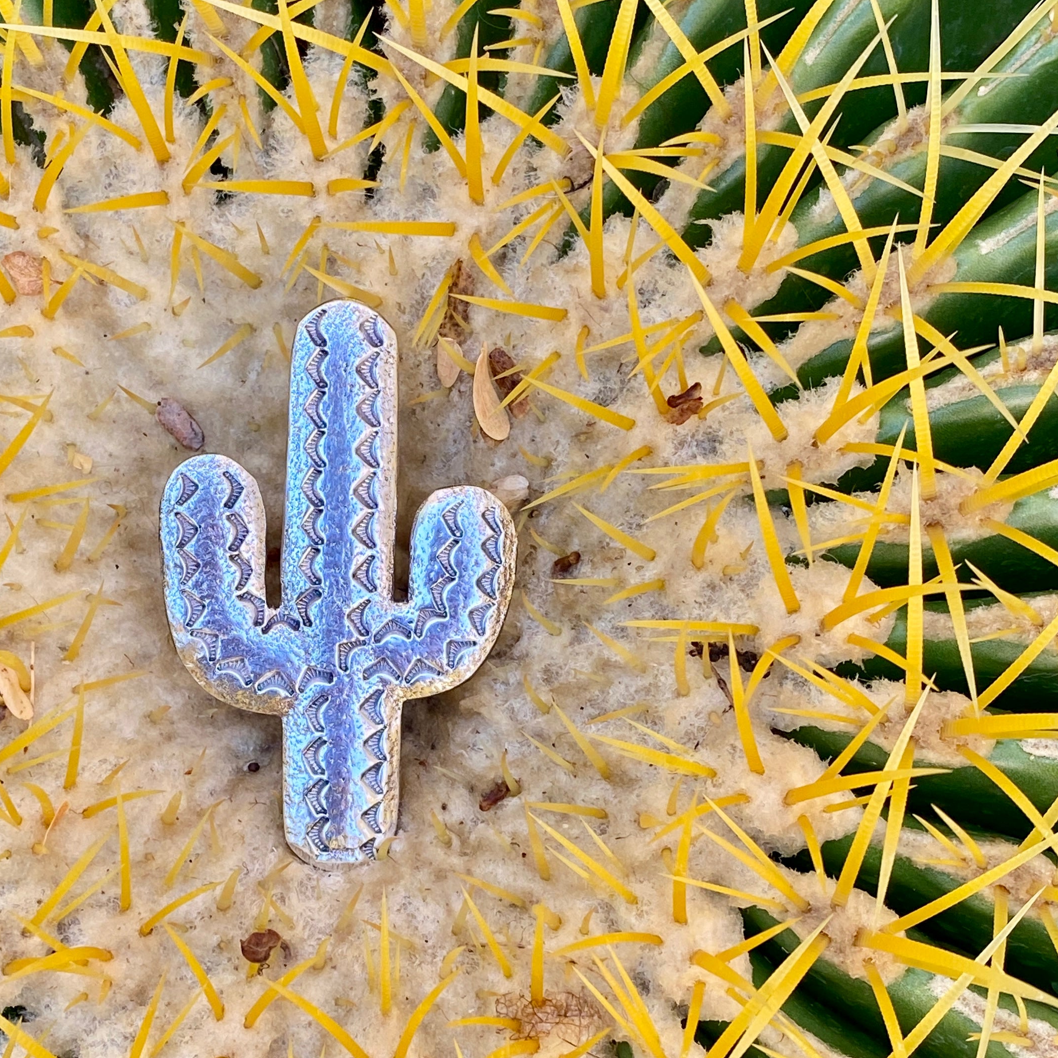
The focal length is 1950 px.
Give me the depth of the silver cactus pendant seen at (332, 586). Use cm. Answer in JSON.
Answer: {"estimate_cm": 17.7}
Does the silver cactus pendant seen at (332, 586) surpass 6.4cm in width? Answer in JSON.
Answer: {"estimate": false}
Compute the real length of the silver cactus pendant seen at (332, 586). Use cm. Answer in JSON.
Answer: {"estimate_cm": 5.0}
